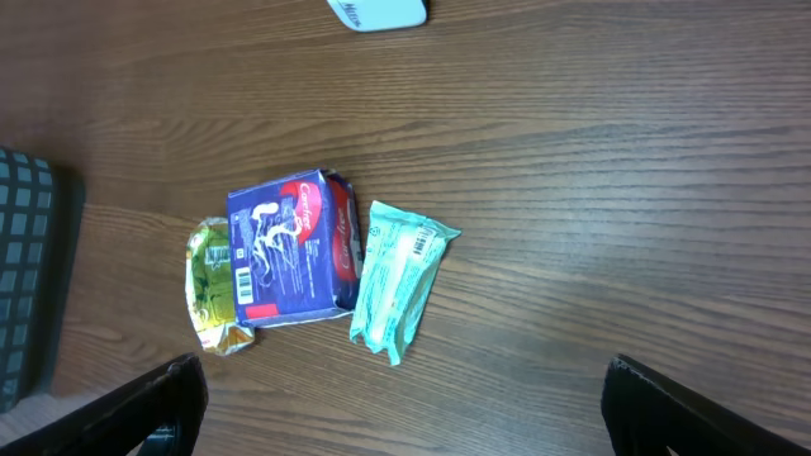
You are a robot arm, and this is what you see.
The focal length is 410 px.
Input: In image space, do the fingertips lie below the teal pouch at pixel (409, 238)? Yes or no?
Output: Yes.
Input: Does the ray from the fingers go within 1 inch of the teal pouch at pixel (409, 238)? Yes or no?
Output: No.
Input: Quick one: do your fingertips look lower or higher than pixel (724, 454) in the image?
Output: In the image, the fingertips appear higher than pixel (724, 454).
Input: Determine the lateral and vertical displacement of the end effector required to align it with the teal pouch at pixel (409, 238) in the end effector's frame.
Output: Shift 0.2 inches to the right and 3.4 inches down.
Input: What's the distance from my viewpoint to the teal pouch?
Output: Somewhere near 13.9 inches.
